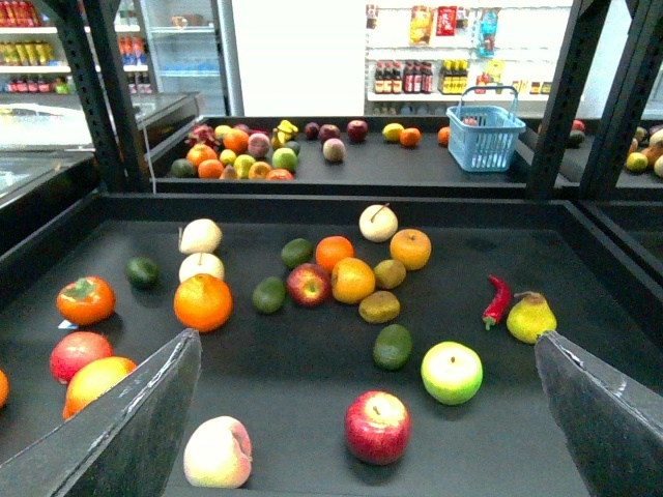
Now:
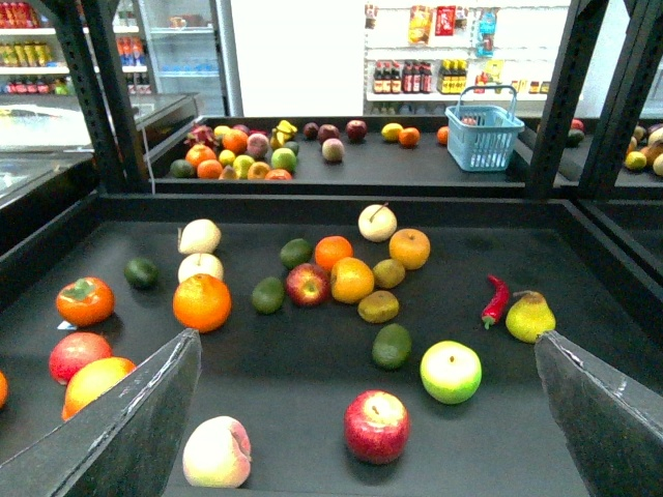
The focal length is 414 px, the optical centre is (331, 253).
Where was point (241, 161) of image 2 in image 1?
[242, 160]
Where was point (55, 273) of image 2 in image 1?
[56, 273]
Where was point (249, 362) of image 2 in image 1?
[249, 362]
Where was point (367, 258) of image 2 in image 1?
[368, 258]
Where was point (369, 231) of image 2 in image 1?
[370, 231]
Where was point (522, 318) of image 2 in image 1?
[523, 319]
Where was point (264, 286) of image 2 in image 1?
[265, 286]
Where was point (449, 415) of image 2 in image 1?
[450, 416]
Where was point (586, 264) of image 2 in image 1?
[587, 265]
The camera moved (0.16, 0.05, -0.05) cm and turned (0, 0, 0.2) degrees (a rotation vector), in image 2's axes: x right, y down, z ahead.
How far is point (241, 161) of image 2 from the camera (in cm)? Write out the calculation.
Match in image 1: (242, 160)
Lens distortion: small
With the camera's turn undone = (242, 160) rotated by (0, 0, -0.2) degrees = (242, 160)
Shift in x = 242 - 241 = 1 px, too small to triangulate
Depth by eye: about 138.5 cm
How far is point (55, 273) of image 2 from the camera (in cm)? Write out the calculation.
Match in image 1: (56, 273)
Lens distortion: small
With the camera's turn undone = (56, 273) rotated by (0, 0, -0.2) degrees = (56, 274)
Shift in x = 56 - 55 = 1 px, too small to triangulate
Depth by eye: about 87.7 cm
